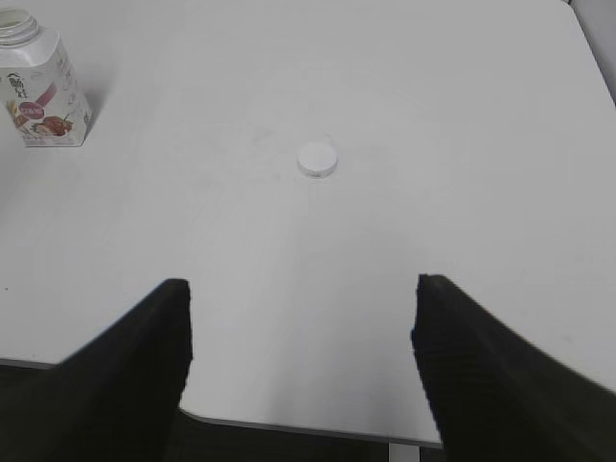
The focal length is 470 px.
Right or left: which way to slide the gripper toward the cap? In the photo, the cap is found to the right of the gripper.
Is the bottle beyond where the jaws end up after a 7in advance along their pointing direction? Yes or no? Yes.
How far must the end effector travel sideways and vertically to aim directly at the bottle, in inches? Relative to where the gripper currently aims, the bottle lies 8.5in to the left and 0.0in up.
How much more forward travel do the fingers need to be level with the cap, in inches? The forward offset of the cap from the gripper's fingertips along the gripper's axis is 13.3in.
